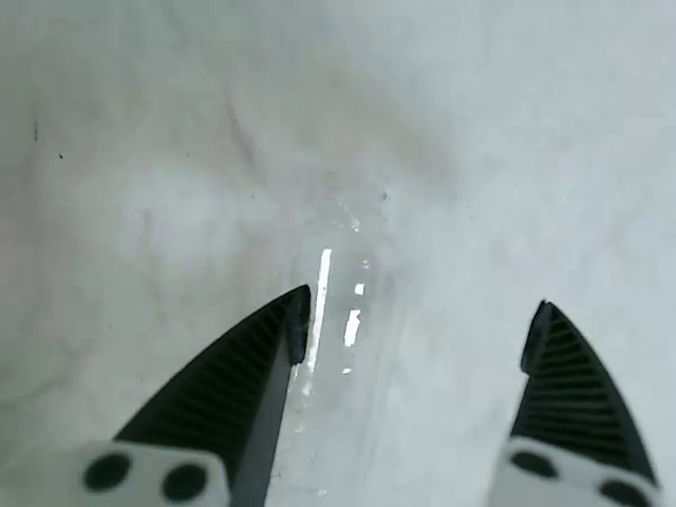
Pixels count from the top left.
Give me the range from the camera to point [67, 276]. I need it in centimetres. Looks like 16.7 centimetres.
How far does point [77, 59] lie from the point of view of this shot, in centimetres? 13.8 centimetres.
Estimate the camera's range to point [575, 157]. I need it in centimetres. 14.4 centimetres.
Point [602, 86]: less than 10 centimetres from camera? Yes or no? no
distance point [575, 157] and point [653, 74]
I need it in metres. Roughly 0.029 metres.
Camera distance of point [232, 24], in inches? 5.2 inches, roughly.
